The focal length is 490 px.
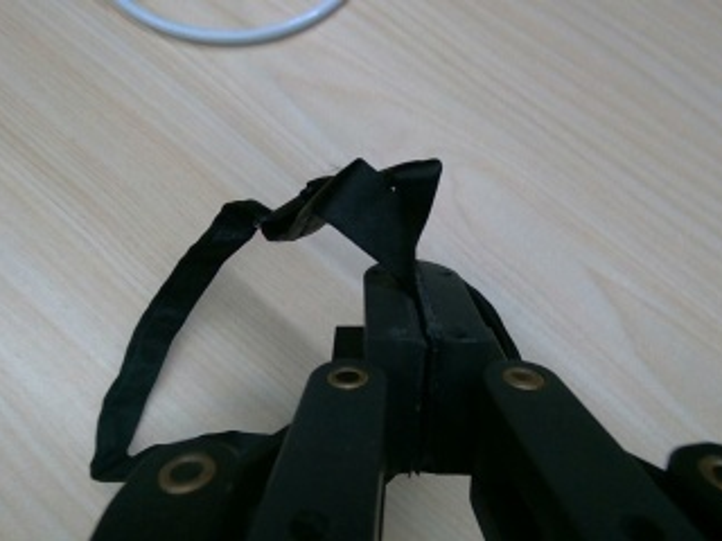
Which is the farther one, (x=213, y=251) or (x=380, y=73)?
(x=380, y=73)

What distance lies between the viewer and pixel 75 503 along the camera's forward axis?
6.41 inches

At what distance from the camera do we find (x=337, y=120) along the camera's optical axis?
210 millimetres

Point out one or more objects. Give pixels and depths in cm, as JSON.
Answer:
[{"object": "black strap", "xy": [195, 271], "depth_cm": 18.7}]

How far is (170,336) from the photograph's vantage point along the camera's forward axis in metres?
0.179

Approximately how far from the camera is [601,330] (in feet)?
0.626

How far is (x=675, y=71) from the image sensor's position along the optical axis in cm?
23.0

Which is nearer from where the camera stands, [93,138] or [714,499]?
[714,499]

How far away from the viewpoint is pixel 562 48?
0.751ft

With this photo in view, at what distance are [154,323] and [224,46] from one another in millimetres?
125

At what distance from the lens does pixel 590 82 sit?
0.737 ft

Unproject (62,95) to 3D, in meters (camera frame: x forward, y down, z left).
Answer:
(0.205, -0.073, 0.125)

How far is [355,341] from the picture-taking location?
0.095 meters

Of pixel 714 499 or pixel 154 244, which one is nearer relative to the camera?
pixel 714 499

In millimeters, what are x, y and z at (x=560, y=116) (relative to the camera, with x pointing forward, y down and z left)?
(218, -69, -89)

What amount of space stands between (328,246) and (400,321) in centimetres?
11.0

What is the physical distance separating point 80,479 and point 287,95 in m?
0.166

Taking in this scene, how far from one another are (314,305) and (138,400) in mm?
70
